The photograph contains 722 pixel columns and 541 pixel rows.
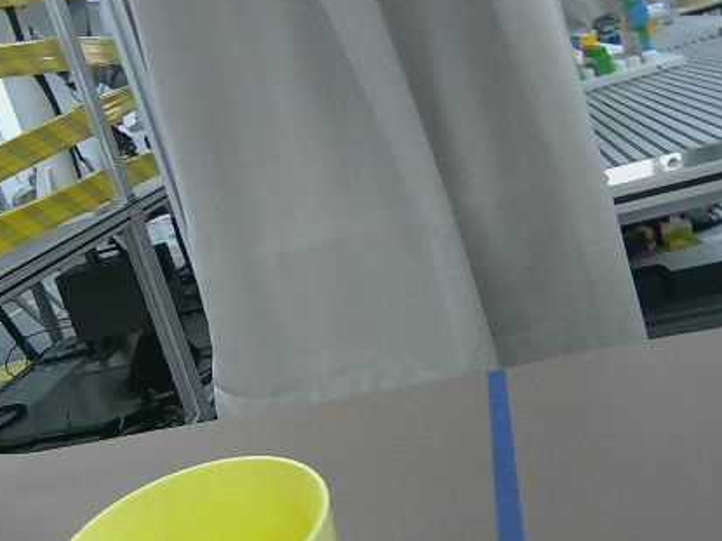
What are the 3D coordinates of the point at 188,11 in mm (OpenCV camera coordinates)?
(-217, -327, 1008)

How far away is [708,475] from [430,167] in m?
0.65

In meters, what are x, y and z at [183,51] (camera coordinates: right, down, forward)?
(-0.224, -0.277, 1.009)

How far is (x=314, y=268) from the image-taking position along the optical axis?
1.08 meters

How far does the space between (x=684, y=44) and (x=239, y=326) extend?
1516mm

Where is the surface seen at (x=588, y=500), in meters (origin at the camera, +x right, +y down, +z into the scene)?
(0.093, 0.094, 0.338)

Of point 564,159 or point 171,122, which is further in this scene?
point 171,122

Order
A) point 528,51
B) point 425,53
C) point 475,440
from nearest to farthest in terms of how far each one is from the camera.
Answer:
point 475,440
point 528,51
point 425,53

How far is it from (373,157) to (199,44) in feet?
0.87

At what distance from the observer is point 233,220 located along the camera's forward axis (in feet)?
3.47

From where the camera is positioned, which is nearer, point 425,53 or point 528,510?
point 528,510

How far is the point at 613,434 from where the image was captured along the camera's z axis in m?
0.38

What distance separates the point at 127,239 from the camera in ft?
7.57

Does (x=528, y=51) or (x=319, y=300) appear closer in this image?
(x=528, y=51)

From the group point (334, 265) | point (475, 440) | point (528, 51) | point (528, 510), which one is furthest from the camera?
point (334, 265)

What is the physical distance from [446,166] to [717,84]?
0.63 metres

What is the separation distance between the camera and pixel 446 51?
97.3 cm

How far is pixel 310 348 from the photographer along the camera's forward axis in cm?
109.8

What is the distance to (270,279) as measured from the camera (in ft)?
3.54

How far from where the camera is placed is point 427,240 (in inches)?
38.16

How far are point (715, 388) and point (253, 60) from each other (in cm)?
77.1

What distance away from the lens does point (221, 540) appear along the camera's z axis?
212 millimetres

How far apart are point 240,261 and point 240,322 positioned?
0.271 feet
